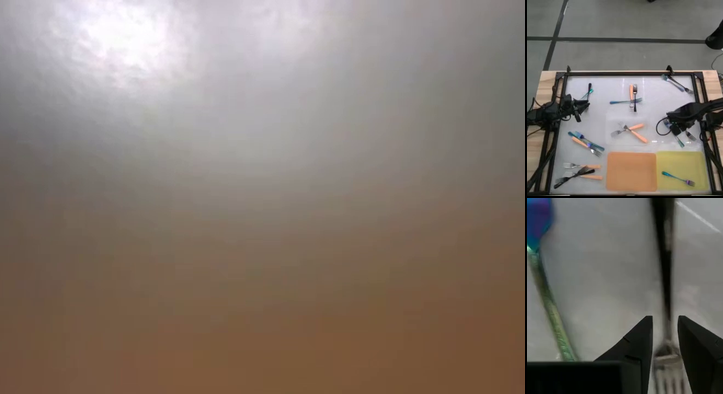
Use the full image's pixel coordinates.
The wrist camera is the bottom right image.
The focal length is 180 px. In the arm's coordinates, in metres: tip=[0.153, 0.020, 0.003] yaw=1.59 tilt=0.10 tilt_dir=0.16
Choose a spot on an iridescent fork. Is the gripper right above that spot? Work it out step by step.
Iridescent fork: pixel (536, 263)
Where the gripper would land: (666, 309)
Error right in the picture ≈ -0.077 m
Error up in the picture ≈ 0.037 m
Picture right, in the arm's axes = (cos(yaw), sin(yaw)) = (cos(1.59), sin(1.59)) = (-0.019, 1.000)
Picture up, in the arm's axes = (-sin(yaw), cos(yaw)) = (-1.000, -0.019)
Move = error right · picture right + error up · picture up = -0.077 · (-0.019, 1.000) + 0.037 · (-1.000, -0.019) = (-0.036, -0.078) m
New position = tip + move = (0.153, 0.020) + (-0.036, -0.078) = (0.117, -0.058) m
Length of the move = √((-0.036)² + (-0.078)²) = 0.086 m
Lined up (within 0.02 m)? 0.086 ≥ 0.02, so no
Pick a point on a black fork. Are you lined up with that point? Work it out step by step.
Black fork: pixel (664, 269)
Where the gripper would land: (666, 309)
Error right in the picture ≈ -0.002 m
Error up in the picture ≈ 0.030 m
Picture right, in the arm's axes = (cos(yaw), sin(yaw)) = (cos(1.59), sin(1.59)) = (-0.019, 1.000)
Picture up, in the arm's axes = (-sin(yaw), cos(yaw)) = (-1.000, -0.019)
Move = error right · picture right + error up · picture up = -0.002 · (-0.019, 1.000) + 0.030 · (-1.000, -0.019) = (-0.030, -0.003) m
New position = tip + move = (0.153, 0.020) + (-0.030, -0.003) = (0.123, 0.017) m
Length of the move = √((-0.030)² + (-0.003)²) = 0.030 m
Lined up (within 0.02 m)? 0.030 ≥ 0.02, so no
